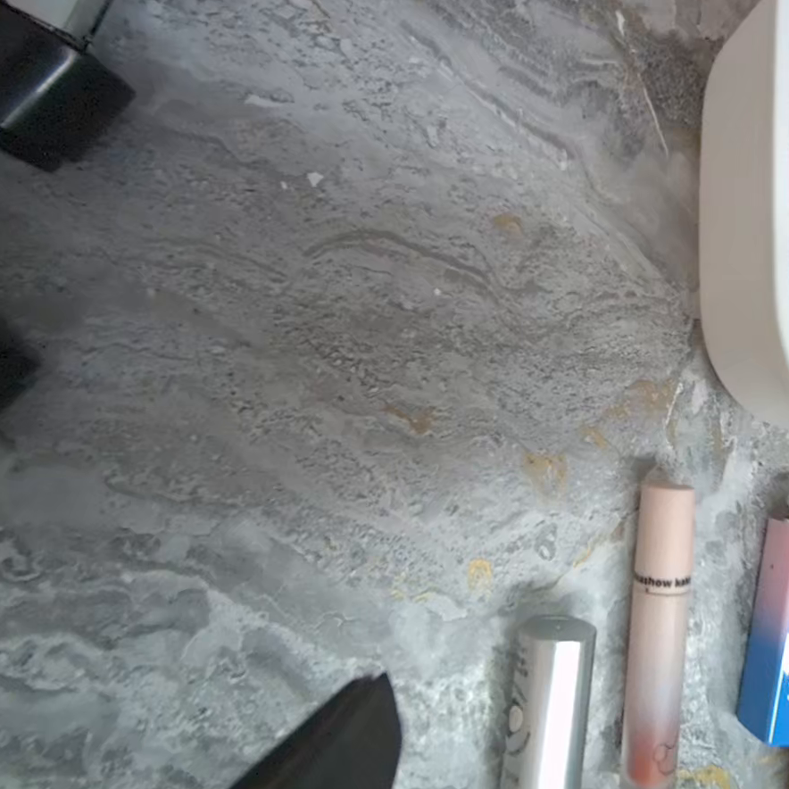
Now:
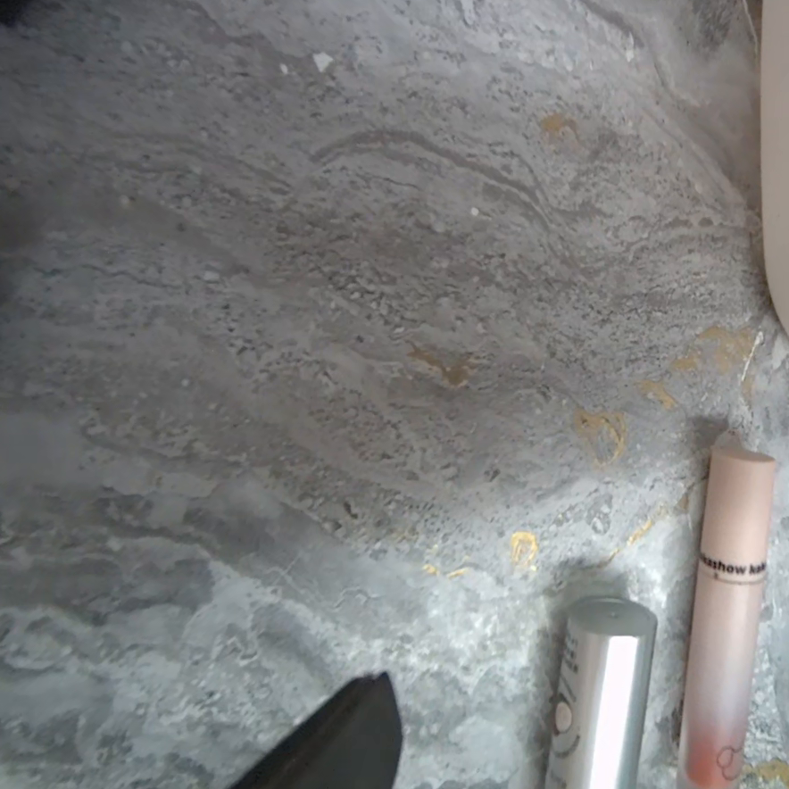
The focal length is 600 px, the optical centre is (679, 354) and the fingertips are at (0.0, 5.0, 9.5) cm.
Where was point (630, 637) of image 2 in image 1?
[573, 642]
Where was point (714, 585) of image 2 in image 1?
[646, 599]
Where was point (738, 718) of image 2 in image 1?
[672, 717]
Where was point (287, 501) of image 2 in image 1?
[276, 536]
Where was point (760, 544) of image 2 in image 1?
[685, 562]
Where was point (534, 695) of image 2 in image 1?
[490, 707]
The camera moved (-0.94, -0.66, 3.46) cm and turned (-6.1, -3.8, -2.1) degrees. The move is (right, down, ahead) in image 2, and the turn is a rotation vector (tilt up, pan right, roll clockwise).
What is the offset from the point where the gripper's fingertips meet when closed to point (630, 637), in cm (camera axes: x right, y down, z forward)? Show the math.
In image 1: (573, 642)
Lens distortion: small
Without the rotation = (573, 642) rotated by (6.1, 3.8, 2.1) degrees = (609, 562)
Parallax in y = 562 - 637 = -75 px
Pixels from centre = 562 - 354 = 208 px
Depth = (focal length * move down - pixels from centre * move ahead) / parallax = (600 * (-0.66) - 208 * 3.46) / (-75) = (-396 - 719.68) / (-75) = -1115.68 / (-75) = 14.9 cm
Right of the camera ≈ -1.2 cm
Down from the camera ≈ 6.6 cm
From the fingertips = (right, down, depth) - fingertips = (-1.2, 6.6, 14.9) - (0.0, 5.0, 9.5) = (-1.2, 1.6, 5.4) cm
Between the fingers? no
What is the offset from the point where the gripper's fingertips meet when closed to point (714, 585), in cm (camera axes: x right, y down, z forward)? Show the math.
In image 1: (646, 599)
Lens distortion: small
Without the rotation = (646, 599) rotated by (6.1, 3.8, 2.1) degrees = (679, 526)
Parallax in y = 526 - 585 = -59 px
Pixels from centre = 526 - 354 = 172 px
Depth = (focal length * move down - pixels from centre * move ahead) / parallax = (600 * (-0.66) - 172 * 3.46) / (-59) = (-396 - 595.12) / (-59) = -991.12 / (-59) = 16.8 cm
Right of the camera ≈ 1.0 cm
Down from the camera ≈ 6.1 cm
From the fingertips = (right, down, depth) - fingertips = (1.0, 6.1, 16.8) - (0.0, 5.0, 9.5) = (1.0, 1.1, 7.3) cm
Between the fingers? no
